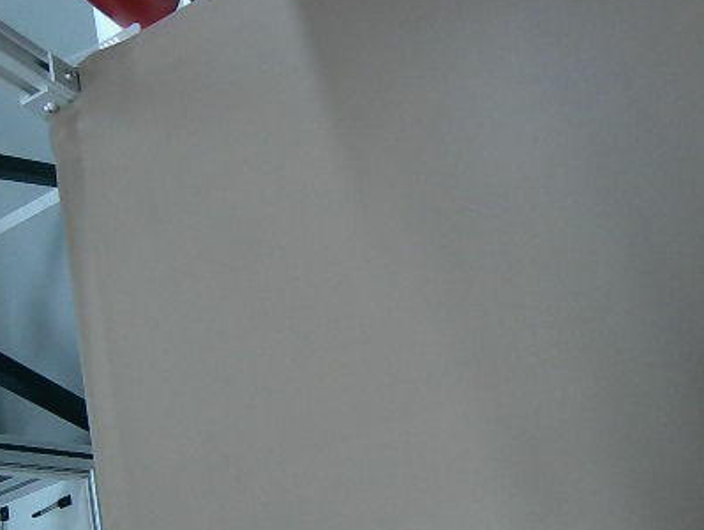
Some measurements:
Compare pixel x=36, y=490 with pixel x=96, y=264: which one is closer to the camera?
pixel x=96, y=264
which is deeper pixel x=207, y=143 or pixel x=703, y=341
pixel x=207, y=143
what depth is pixel x=387, y=177 at
48.9 cm
Distance of pixel x=387, y=258 from the lens?
47.5 cm
Distance between pixel x=36, y=490 and pixel x=387, y=258 please
105.6 cm
depth of pixel x=373, y=78
51.1 cm
How long would a straight line from pixel x=96, y=264 to pixel x=373, y=78 be?
22.1 cm
